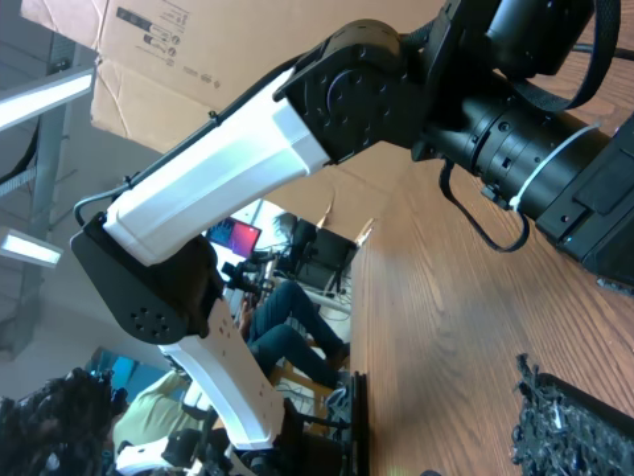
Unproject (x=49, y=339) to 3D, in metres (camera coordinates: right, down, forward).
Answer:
(-3.031, 1.146, 4.835)

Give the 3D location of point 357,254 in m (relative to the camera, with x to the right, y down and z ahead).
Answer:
(0.099, 0.040, 1.044)

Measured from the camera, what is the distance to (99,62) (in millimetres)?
935

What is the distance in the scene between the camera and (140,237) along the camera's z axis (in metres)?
0.328

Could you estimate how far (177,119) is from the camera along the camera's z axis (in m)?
0.978

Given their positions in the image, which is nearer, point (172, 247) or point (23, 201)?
point (172, 247)

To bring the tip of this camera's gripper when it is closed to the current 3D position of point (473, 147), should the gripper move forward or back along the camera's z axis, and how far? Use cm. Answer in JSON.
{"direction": "forward", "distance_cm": 14.6}

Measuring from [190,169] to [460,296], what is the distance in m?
0.362

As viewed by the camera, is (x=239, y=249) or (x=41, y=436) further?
(x=239, y=249)

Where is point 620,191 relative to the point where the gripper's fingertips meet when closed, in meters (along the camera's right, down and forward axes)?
(0.125, -0.054, 0.079)

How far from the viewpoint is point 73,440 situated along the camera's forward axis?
0.081 meters

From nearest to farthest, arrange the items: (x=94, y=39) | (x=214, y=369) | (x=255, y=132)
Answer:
(x=255, y=132), (x=214, y=369), (x=94, y=39)

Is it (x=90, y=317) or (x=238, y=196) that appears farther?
(x=90, y=317)

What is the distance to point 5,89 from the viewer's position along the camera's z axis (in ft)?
12.792

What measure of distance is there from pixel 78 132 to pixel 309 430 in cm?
538.1

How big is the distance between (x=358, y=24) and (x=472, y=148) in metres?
0.102

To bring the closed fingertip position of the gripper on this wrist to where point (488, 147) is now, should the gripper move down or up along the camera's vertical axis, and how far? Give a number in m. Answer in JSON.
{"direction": "up", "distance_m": 0.084}

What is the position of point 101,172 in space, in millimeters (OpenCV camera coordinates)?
(-2591, -785, 5128)

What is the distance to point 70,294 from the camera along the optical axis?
485.7cm

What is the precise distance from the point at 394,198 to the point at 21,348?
5.415 meters

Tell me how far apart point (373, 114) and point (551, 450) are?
188mm

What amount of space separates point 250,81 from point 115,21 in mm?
303

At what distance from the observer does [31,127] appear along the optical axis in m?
4.419

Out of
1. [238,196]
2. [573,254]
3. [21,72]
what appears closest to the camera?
[573,254]

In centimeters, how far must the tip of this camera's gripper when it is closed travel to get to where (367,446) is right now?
54.6

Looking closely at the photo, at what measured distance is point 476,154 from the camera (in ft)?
0.788

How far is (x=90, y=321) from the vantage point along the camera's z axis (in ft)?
15.972
